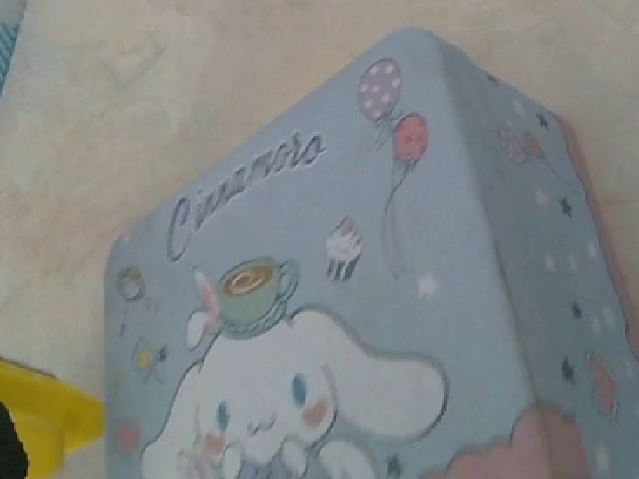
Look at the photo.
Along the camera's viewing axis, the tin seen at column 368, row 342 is seventeen centimetres out.
